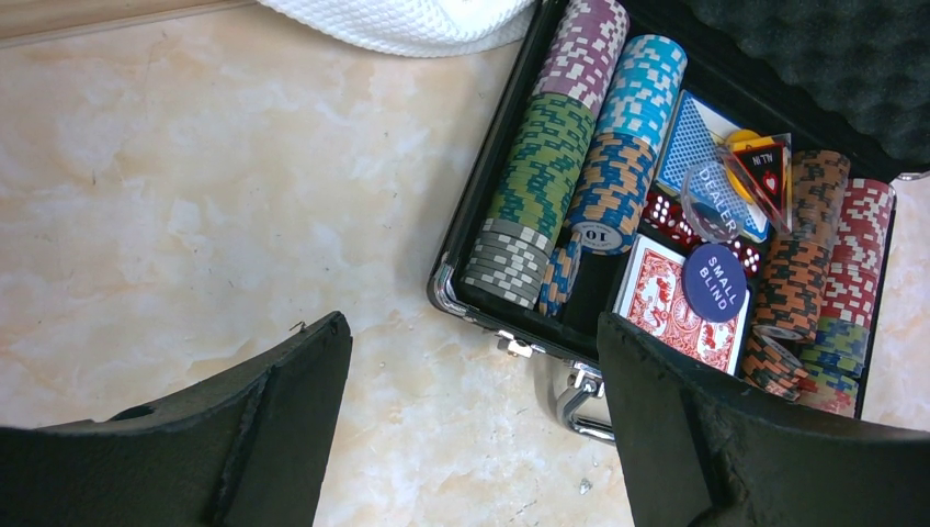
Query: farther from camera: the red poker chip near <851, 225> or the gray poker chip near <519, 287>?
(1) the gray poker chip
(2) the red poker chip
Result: (2) the red poker chip
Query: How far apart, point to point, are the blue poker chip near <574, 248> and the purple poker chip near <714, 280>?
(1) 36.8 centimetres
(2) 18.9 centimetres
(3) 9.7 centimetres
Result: (3) 9.7 centimetres
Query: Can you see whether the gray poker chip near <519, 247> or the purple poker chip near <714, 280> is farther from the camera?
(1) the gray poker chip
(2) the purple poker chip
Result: (2) the purple poker chip
